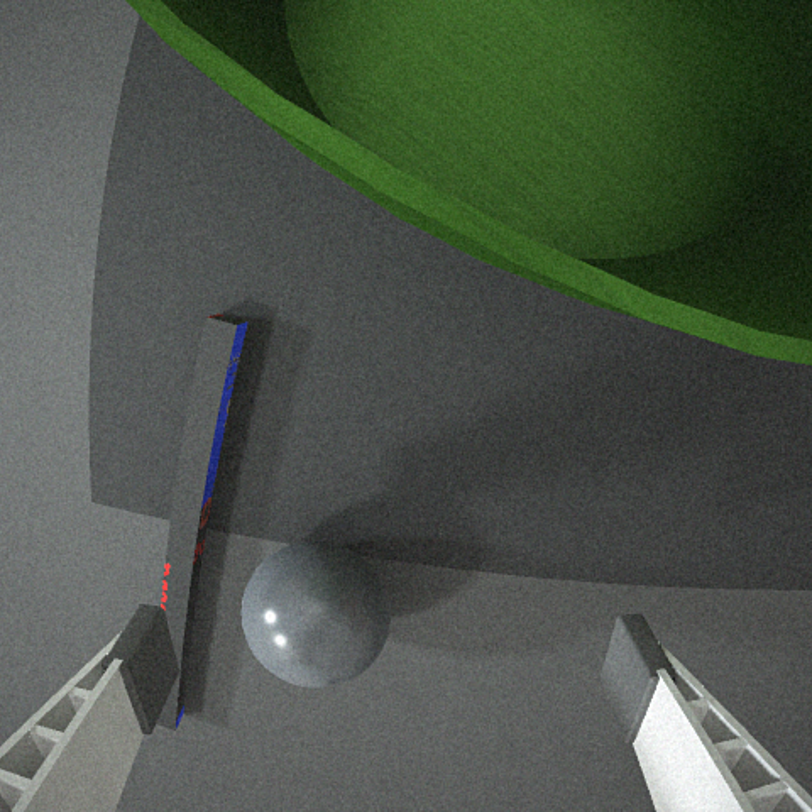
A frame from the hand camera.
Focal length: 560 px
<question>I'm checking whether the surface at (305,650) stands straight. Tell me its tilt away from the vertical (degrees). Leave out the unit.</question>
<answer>81</answer>
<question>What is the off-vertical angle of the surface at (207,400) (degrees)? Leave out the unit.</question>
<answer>90</answer>
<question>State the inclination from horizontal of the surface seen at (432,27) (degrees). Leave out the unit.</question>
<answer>0</answer>
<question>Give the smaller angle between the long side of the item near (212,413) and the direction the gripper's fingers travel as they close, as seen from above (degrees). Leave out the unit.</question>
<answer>75</answer>
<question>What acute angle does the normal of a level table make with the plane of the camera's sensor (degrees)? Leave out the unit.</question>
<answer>76</answer>
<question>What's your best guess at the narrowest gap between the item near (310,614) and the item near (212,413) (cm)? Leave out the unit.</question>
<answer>2.0</answer>
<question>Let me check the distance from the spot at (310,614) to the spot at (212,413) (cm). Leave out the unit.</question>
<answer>5.6</answer>
